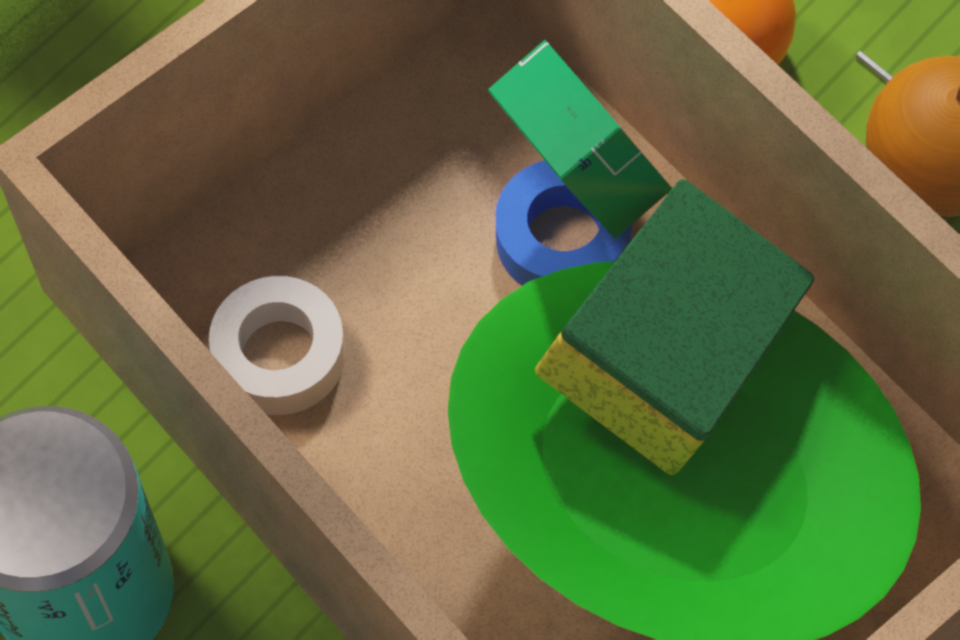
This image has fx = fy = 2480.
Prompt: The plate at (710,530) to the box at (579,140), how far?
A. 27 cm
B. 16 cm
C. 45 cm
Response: B

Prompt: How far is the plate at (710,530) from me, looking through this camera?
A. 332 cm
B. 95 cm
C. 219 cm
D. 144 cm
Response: B

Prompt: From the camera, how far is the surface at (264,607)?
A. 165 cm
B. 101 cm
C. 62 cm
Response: B

